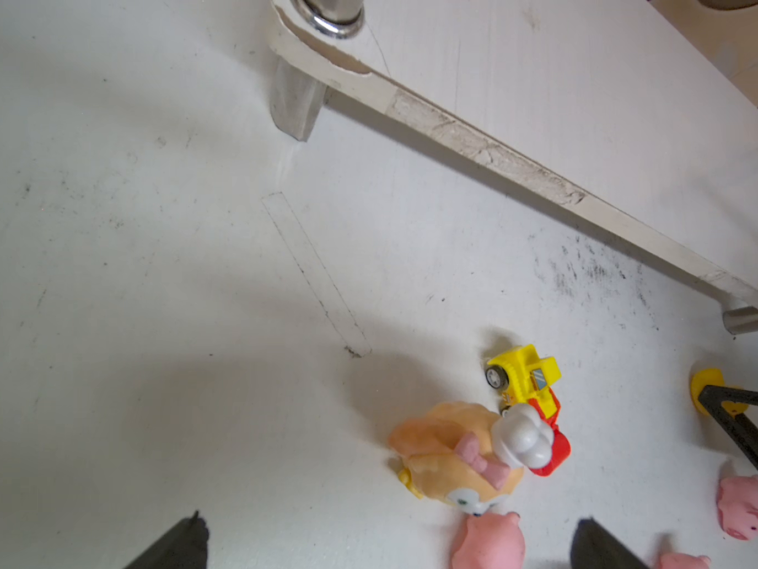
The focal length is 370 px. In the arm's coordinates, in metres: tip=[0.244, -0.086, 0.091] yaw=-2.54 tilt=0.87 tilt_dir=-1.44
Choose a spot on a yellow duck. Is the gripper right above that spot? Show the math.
Yellow duck: at (709, 382)
Spot straight below the gripper: (301, 499)
Gap right in the image ≈ 0.356 m
Gap up in the image ≈ 0.071 m
Image right, in the arm's axes = (cos(yaw), sin(yaw)) = (cos(-2.54), sin(-2.54)) = (-0.824, -0.566)
Image up, in the arm's axes = (-sin(yaw), cos(yaw)) = (0.566, -0.824)
Move = gap right × image right + gap up × image up = 0.356 × (-0.824, -0.566) + 0.071 × (0.566, -0.824) = (-0.253, -0.260) m
Goal = tip + move = (0.244, -0.086) + (-0.253, -0.260) = (-0.009, -0.346) m
Length of the move = √((-0.253)² + (-0.260)²) = 0.363 m
Lined up (within 0.02 m)? 0.363 ≥ 0.02, so no
